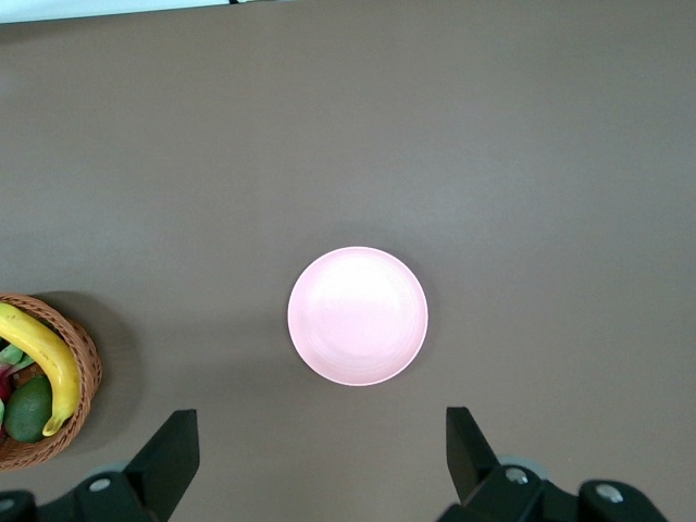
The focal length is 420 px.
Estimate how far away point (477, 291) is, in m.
0.60
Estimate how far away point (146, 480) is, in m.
0.11
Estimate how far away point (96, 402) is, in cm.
63.7
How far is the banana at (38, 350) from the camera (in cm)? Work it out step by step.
True size ~ 15.8 cm
Opposite edges: (21, 311), (68, 418)
Apparent size = sqrt((68 - 21)**2 + (418 - 311)**2) = 117 px
Distance from the camera = focal length * true size / apparent size = 420 * 15.8 / 117 = 56.7 cm
